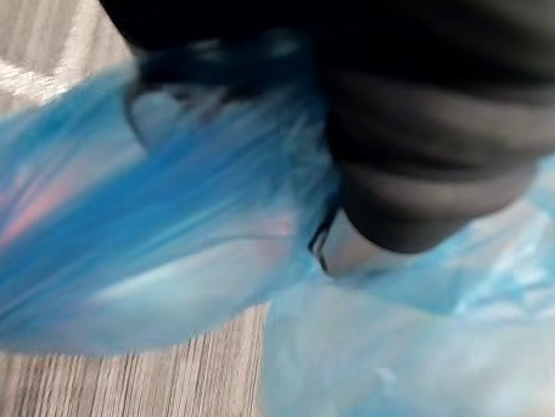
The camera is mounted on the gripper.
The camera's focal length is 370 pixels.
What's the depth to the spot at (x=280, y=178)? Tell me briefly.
The scene depth at the spot at (x=280, y=178) is 8 cm.
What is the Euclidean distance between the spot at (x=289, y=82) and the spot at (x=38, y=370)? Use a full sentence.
From the spot at (x=289, y=82) to the spot at (x=38, y=370) it is 61 cm.
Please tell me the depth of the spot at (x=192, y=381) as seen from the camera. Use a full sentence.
Measured from the camera, the spot at (x=192, y=381) is 67 cm away.
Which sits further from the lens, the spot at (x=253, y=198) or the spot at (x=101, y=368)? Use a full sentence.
Depth comparison of the spot at (x=101, y=368) and the spot at (x=253, y=198): the farther is the spot at (x=101, y=368).
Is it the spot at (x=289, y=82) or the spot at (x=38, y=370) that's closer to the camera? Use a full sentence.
Between the spot at (x=289, y=82) and the spot at (x=38, y=370), the lens is nearest to the spot at (x=289, y=82).
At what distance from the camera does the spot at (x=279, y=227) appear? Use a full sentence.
Judging by eye, the spot at (x=279, y=227) is 9 cm from the camera.
